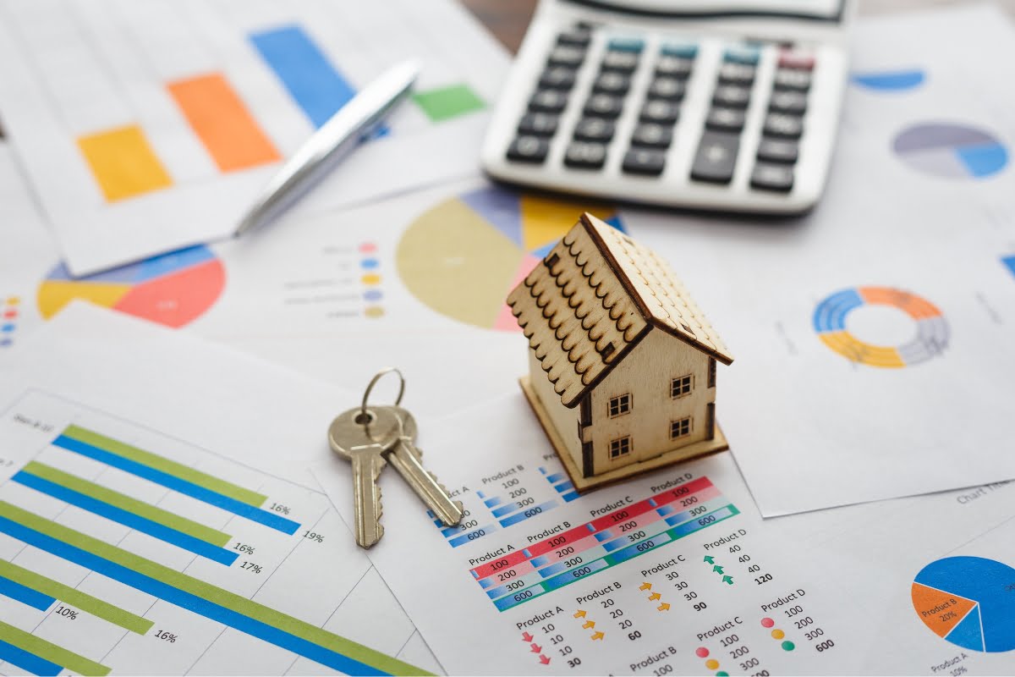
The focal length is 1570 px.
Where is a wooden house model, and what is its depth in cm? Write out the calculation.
Position in the image: (617, 357)
Opposite edges: (573, 229), (654, 469)
Apparent span = sqrt((654 - 573)^2 + (469 - 229)^2) = 253 px
True span: about 7.0 cm
Distance from the camera = focal length * true span / apparent span = 1570 * 7.0 / 253 = 43.4 cm
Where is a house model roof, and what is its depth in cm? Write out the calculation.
Position in the image: (603, 306)
Opposite edges: (512, 310), (696, 305)
Apparent span = sqrt((696 - 512)^2 + (310 - 305)^2) = 184 px
True span: about 5.1 cm
Distance from the camera = focal length * true span / apparent span = 1570 * 5.1 / 184 = 43.5 cm
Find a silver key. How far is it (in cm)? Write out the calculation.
Position in the image: (365, 462)
Opposite edges: (366, 410), (367, 547)
Apparent span = sqrt((367 - 366)^2 + (547 - 410)^2) = 137 px
True span: about 4.0 cm
Distance from the camera = focal length * true span / apparent span = 1570 * 4.0 / 137 = 45.8 cm
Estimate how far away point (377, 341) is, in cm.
50.2
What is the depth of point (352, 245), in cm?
54.0
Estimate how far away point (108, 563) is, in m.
0.441
